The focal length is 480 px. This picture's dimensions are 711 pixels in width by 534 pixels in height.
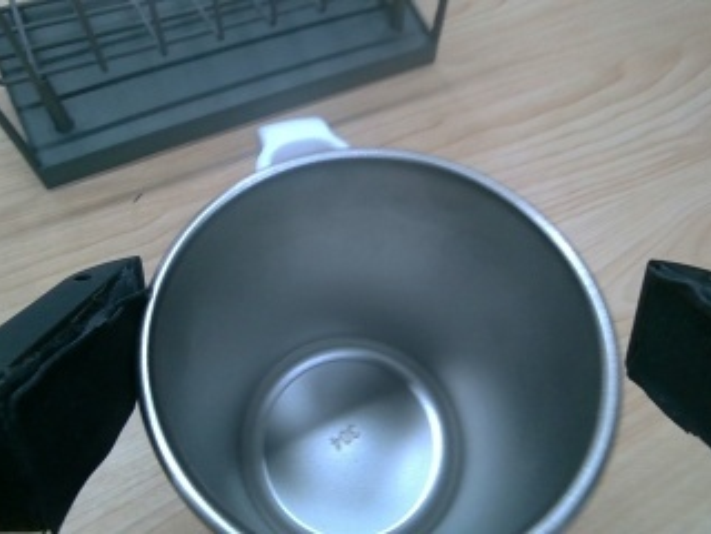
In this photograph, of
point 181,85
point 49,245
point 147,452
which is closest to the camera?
point 147,452

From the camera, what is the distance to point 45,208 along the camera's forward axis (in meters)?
0.23

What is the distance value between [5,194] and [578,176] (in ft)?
0.96

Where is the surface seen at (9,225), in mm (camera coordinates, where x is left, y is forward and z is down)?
(163, 221, -19)

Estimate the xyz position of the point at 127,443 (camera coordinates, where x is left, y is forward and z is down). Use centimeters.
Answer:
(8.4, 17.4, 6.5)

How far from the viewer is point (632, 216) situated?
24.7cm

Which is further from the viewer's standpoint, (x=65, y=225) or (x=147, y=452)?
(x=65, y=225)

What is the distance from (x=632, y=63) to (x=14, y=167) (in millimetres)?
370

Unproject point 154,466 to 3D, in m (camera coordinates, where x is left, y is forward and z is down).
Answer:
(0.072, 0.170, 0.072)

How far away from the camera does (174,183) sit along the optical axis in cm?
23.9

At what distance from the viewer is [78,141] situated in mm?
233

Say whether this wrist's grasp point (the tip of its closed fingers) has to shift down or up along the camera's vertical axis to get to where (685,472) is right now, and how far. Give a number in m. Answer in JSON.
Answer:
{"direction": "down", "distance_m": 0.076}

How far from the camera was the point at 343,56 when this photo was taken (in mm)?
277

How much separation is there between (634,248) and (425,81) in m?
0.15

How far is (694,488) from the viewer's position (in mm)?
182

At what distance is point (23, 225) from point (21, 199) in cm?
1.7

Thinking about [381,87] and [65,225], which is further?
[381,87]

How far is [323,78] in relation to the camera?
0.885ft

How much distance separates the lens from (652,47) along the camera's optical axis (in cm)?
32.5

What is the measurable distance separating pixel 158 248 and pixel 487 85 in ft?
0.70

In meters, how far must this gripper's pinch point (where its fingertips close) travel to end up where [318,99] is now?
0.19

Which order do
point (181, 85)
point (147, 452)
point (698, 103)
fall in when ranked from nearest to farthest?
point (147, 452) → point (181, 85) → point (698, 103)

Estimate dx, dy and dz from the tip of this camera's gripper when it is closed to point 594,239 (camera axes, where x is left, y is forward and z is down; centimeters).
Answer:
(-11.0, 12.5, -1.6)

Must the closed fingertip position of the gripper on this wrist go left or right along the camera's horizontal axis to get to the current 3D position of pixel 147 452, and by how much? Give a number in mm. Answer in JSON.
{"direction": "left", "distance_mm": 82}

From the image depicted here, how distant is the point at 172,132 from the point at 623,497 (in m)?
0.26

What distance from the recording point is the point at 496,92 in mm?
292

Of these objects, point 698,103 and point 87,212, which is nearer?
point 87,212
